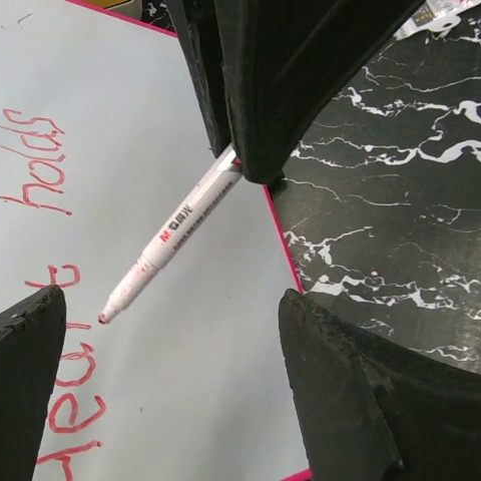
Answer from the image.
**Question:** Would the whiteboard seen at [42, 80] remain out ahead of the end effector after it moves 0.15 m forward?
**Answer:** Yes

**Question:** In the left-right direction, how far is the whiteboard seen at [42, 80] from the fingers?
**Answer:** 0.100 m to the left

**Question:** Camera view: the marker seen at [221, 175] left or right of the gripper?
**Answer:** Right

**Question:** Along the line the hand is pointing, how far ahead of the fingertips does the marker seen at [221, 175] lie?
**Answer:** Roughly 0.032 m

